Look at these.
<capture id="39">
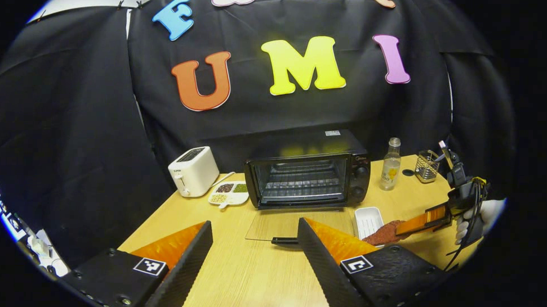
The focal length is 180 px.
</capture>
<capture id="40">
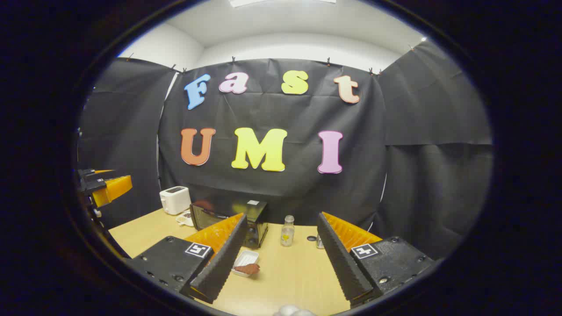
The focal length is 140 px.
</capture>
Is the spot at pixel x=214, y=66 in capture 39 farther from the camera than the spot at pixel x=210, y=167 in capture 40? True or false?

False.

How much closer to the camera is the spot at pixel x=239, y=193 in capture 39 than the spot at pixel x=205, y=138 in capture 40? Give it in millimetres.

274 millimetres.

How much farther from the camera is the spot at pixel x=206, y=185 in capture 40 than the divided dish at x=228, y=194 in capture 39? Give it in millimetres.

297 millimetres.

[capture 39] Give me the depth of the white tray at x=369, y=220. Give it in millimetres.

409 millimetres.

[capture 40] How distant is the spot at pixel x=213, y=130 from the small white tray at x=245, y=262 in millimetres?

946 millimetres.

